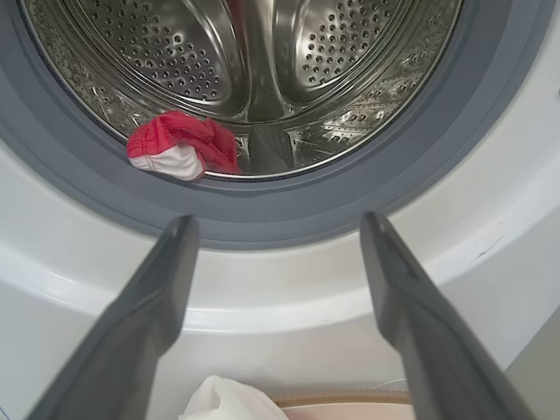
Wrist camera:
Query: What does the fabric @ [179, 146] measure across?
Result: Looks like 5.3 centimetres.
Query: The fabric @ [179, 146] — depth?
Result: Roughly 32.8 centimetres.
